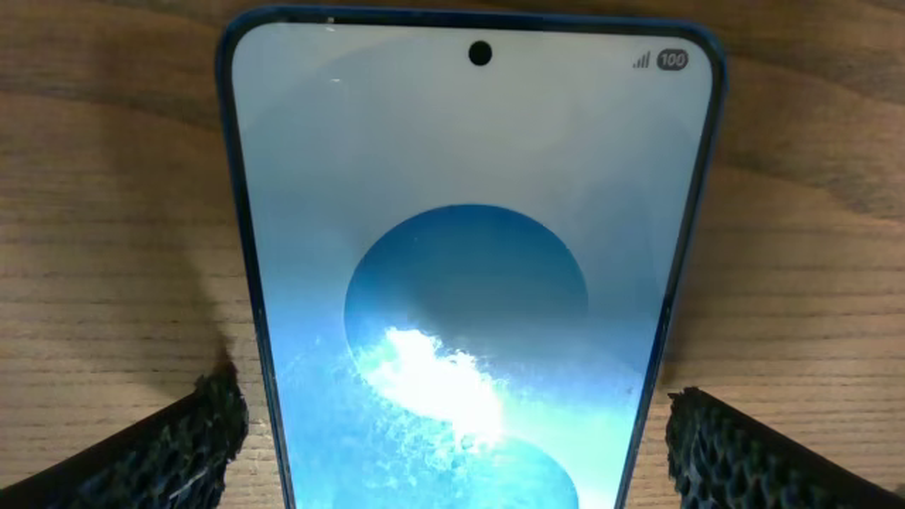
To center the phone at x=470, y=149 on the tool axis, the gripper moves 3 millimetres to the right and 54 millimetres up.
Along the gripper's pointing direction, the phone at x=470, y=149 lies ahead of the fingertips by 6 millimetres.
